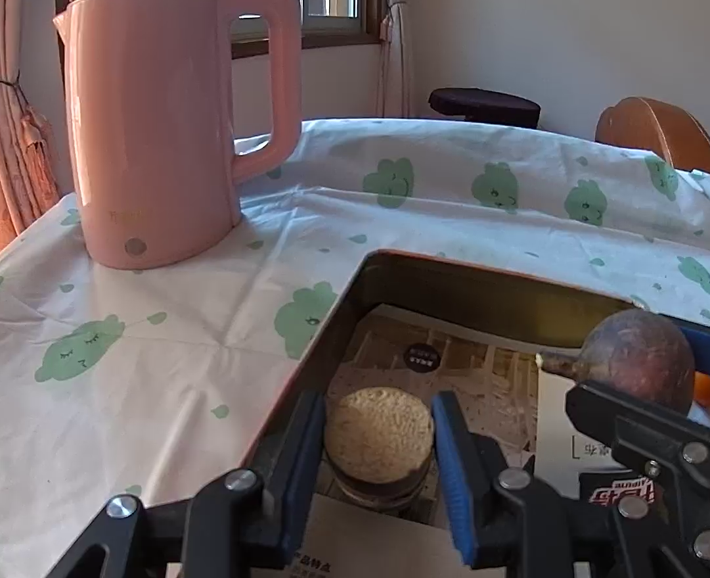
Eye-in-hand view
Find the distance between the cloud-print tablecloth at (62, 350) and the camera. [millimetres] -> 200 mm
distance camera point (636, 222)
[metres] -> 0.319 m
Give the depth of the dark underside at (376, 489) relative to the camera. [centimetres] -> 10.2 cm
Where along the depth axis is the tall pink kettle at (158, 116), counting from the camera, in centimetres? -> 23.0 cm
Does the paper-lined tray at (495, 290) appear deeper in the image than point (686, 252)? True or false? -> False
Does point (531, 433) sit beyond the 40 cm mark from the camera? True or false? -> False
